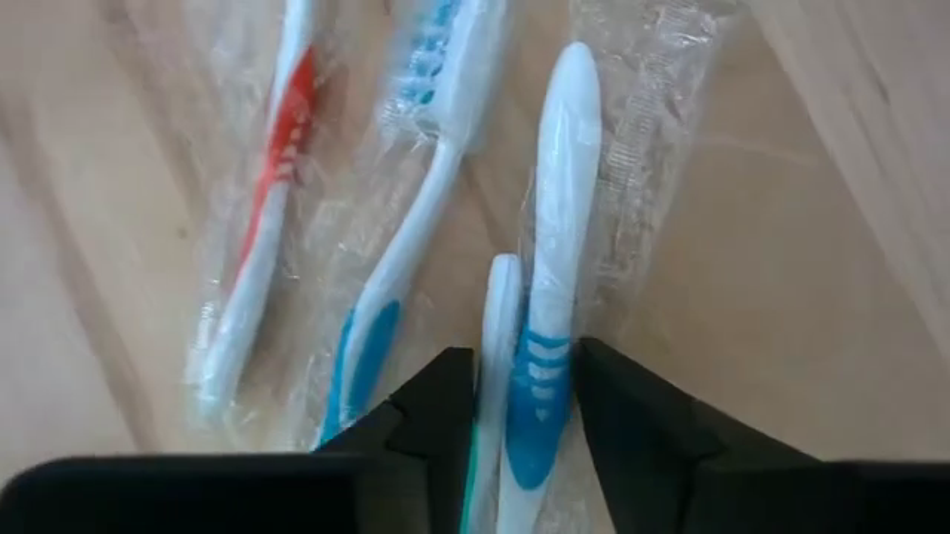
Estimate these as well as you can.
1. vertically in the picture, does the red grip near (290, 119) go down or up to reach the blue grip near (377, 344)?
down
2. How should the gripper move sideways to line up with the red grip near (290, 119): to the left or to the right?
left
3. Would the blue grip near (377, 344) be to the right of the fingers in this picture? Return a boolean.
false
4. Moving 0.47 inches along the pointing direction, do the gripper's fingertips overshoot the red grip near (290, 119)? Return a boolean.
false
